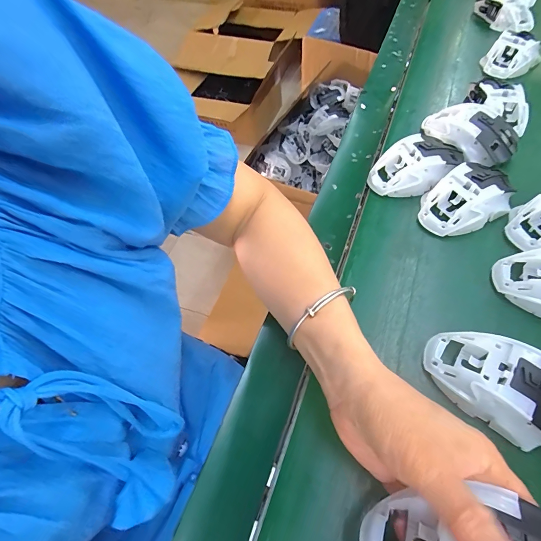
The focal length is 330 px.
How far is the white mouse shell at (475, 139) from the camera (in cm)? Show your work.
Opposite edges: (433, 113), (508, 161)
Physical size ≈ 11.2 cm
Size in the image = √((508 - 433)² + (161 - 113)²) = 89 px
Depth = focal length · physical size / size in the image = 330 · 11.2 / 89 = 41.5 cm
